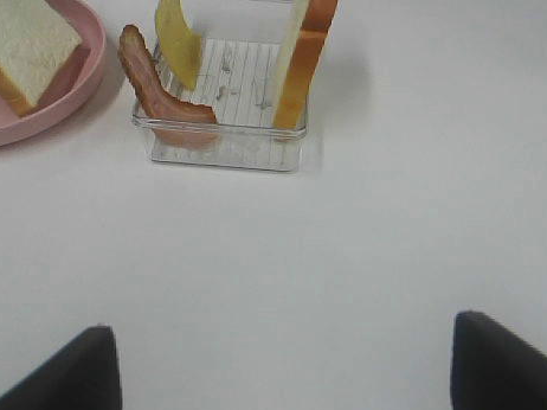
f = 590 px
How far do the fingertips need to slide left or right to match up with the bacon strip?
left by 83 millimetres
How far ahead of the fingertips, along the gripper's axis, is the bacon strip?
359 millimetres
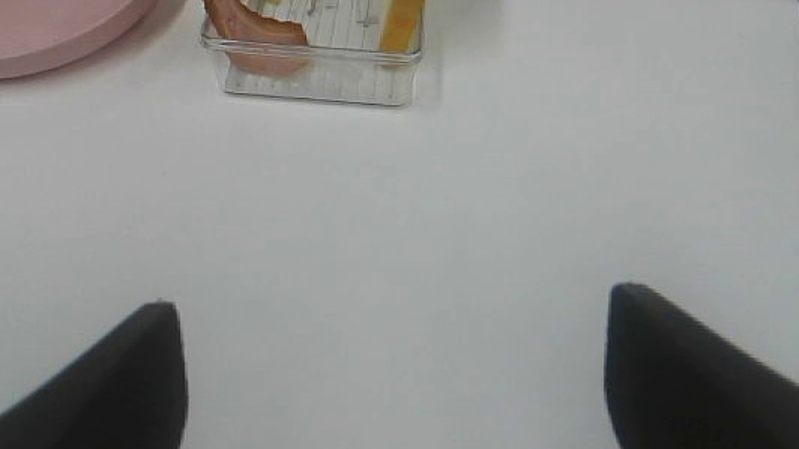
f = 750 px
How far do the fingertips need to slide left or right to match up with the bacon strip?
left by 83 millimetres
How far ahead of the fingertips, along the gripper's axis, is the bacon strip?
359 millimetres
